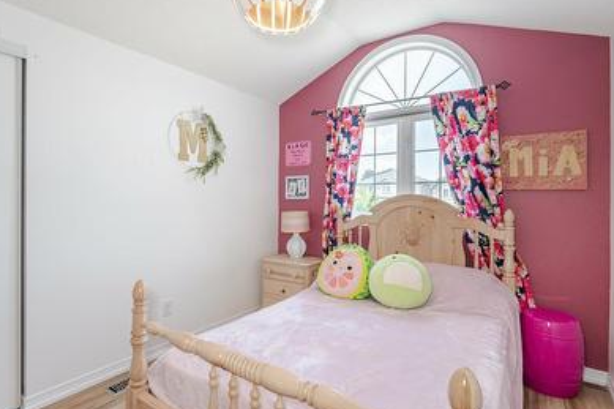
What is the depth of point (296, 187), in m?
3.64
